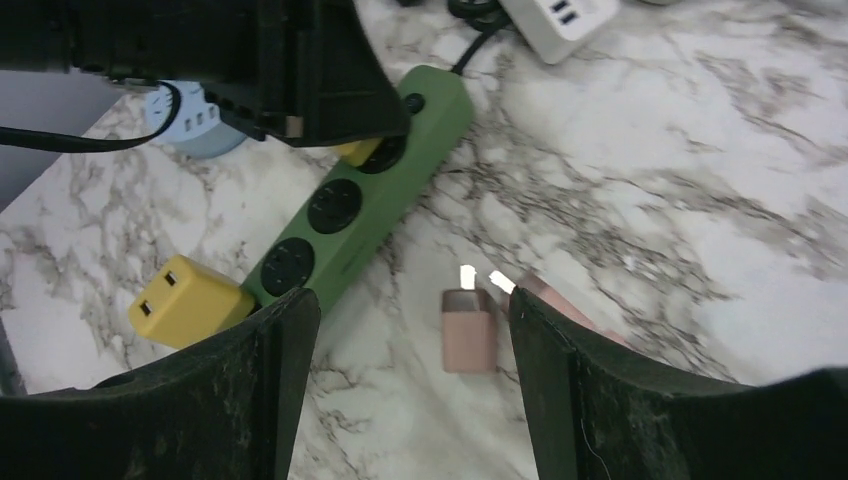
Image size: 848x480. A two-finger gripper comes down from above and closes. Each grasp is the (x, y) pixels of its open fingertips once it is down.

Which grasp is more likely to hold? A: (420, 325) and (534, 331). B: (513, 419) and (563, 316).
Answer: A

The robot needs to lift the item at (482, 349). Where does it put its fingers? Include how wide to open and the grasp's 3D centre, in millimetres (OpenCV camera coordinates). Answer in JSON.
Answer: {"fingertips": [[436, 336], [516, 334]], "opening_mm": 48, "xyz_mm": [29, 55, 258]}

